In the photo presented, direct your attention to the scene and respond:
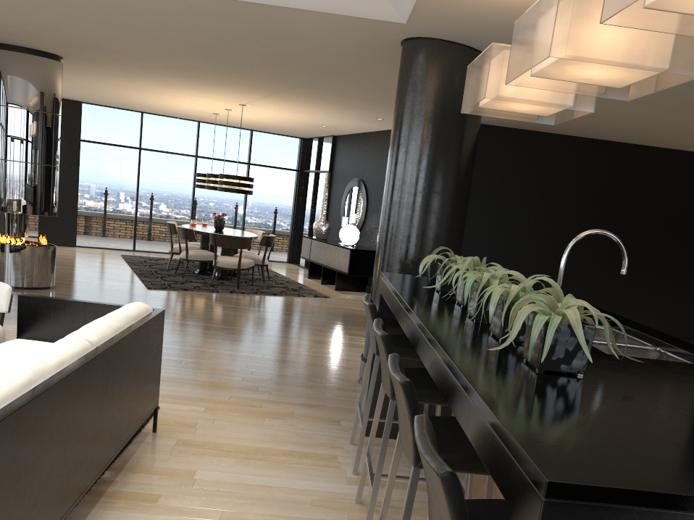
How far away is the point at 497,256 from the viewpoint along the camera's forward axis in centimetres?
899

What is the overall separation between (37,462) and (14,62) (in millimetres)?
6577

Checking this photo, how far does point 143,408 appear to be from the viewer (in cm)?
337

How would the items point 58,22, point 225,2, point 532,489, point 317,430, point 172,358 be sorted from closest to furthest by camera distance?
point 532,489 < point 317,430 < point 225,2 < point 172,358 < point 58,22

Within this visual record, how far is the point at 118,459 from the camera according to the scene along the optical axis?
3305 mm

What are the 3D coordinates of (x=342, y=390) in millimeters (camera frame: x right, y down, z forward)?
(-38, 1044, 5038)

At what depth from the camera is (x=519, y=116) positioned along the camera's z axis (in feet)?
12.2

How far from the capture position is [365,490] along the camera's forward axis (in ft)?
10.7

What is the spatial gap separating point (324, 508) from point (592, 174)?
726cm

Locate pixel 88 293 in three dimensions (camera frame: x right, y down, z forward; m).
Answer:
(-3.19, 0.42, 7.89)

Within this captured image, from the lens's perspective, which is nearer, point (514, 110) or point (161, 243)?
point (514, 110)

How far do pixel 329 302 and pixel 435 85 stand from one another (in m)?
5.03

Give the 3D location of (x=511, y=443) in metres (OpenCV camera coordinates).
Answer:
(0.32, 0.35, 1.20)

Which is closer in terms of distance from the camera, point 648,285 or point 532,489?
point 532,489

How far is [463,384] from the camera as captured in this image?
1.62 metres

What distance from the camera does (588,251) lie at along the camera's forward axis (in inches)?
355

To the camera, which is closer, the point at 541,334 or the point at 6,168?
the point at 541,334

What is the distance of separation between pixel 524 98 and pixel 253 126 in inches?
408

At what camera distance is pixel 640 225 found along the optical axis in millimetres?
9018

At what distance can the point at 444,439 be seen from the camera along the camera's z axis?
82.9 inches

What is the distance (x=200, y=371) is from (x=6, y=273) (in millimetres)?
3808

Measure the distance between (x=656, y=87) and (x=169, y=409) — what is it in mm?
3304

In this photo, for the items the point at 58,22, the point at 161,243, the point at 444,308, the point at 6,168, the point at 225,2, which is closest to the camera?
the point at 444,308
